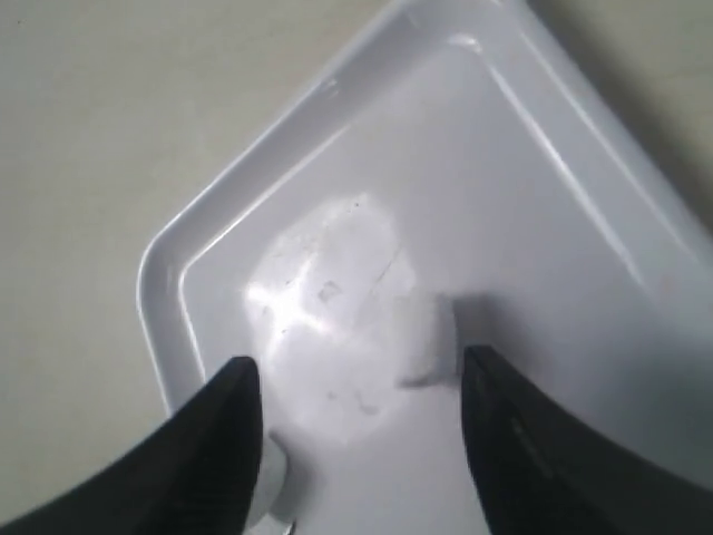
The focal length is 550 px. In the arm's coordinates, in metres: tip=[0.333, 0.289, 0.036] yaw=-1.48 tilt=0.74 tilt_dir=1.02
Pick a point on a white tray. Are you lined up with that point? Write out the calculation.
White tray: pixel (451, 162)
Where the gripper would land if lowered straight down: (454, 371)
Gap right in the image ~ -0.002 m
Gap up in the image ~ 0.062 m
Image right, in the arm's axes = (cos(yaw), sin(yaw)) = (cos(-1.48), sin(-1.48)) = (0.091, -0.996)
Image up, in the arm's axes = (-sin(yaw), cos(yaw)) = (0.996, 0.091)
Move = gap right * image right + gap up * image up = -0.002 * (0.091, -0.996) + 0.062 * (0.996, 0.091) = (0.062, 0.008) m
New position = tip + move = (0.333, 0.289) + (0.062, 0.008) = (0.395, 0.297) m
Distance to move = sqrt(0.062**2 + 0.008**2) = 0.063 m
Lined up (within 0.02 m)? 0.063 >= 0.02, so no
